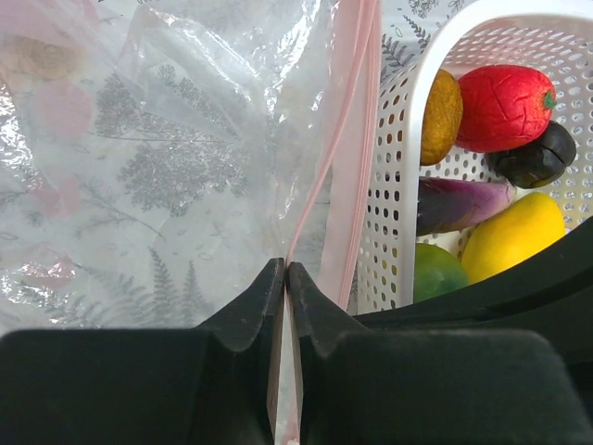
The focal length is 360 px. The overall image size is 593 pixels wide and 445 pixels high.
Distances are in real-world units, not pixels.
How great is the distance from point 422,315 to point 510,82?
19.4cm

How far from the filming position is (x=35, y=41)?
7.39 inches

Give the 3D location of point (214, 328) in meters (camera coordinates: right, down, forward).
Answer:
(-0.016, 0.022, 0.079)

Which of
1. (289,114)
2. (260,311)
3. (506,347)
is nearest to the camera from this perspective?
(506,347)

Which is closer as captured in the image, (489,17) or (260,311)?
(260,311)

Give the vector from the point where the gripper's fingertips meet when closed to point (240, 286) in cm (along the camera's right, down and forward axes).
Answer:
(-3.4, 2.5, 11.1)

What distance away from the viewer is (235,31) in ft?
0.740

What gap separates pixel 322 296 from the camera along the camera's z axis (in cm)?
10.3

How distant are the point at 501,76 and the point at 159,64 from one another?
0.227m

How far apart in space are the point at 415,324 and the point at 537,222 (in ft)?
0.745

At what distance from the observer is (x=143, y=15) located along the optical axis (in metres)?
0.204

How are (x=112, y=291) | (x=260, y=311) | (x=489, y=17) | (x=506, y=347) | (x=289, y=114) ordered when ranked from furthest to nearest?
(x=289, y=114) > (x=112, y=291) > (x=489, y=17) > (x=260, y=311) > (x=506, y=347)

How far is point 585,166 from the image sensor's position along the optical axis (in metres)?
0.310

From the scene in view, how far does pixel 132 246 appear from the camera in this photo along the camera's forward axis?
0.226 meters

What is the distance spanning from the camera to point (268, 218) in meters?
0.259

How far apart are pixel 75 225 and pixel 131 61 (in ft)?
0.329

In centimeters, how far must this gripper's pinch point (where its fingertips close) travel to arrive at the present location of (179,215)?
11.2

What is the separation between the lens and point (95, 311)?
0.225 meters

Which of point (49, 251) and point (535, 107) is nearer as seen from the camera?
point (49, 251)

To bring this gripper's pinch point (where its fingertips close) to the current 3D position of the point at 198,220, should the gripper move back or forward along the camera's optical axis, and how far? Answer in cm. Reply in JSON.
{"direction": "forward", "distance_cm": 9.0}

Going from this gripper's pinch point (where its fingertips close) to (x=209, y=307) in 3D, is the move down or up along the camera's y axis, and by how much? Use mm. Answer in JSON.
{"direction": "down", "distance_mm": 39}

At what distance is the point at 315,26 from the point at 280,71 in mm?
41

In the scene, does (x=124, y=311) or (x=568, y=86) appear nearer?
(x=124, y=311)

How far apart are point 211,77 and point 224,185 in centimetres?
6.8

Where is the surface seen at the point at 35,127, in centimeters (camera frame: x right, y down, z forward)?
(-13.8, -5.3, 19.5)

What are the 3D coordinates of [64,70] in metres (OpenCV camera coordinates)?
(-0.122, -0.084, 0.195)

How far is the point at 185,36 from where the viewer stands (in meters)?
0.215
